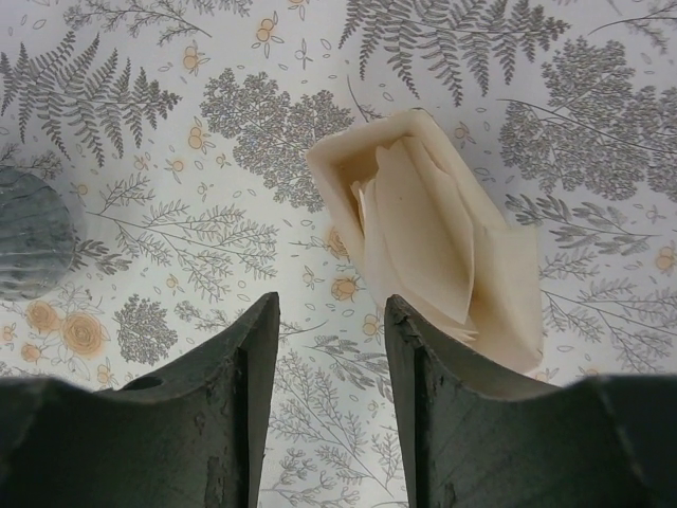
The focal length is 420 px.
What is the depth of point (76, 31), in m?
0.324
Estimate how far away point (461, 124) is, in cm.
30.0
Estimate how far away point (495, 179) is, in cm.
30.3
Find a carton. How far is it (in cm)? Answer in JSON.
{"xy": [508, 308], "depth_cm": 20.5}
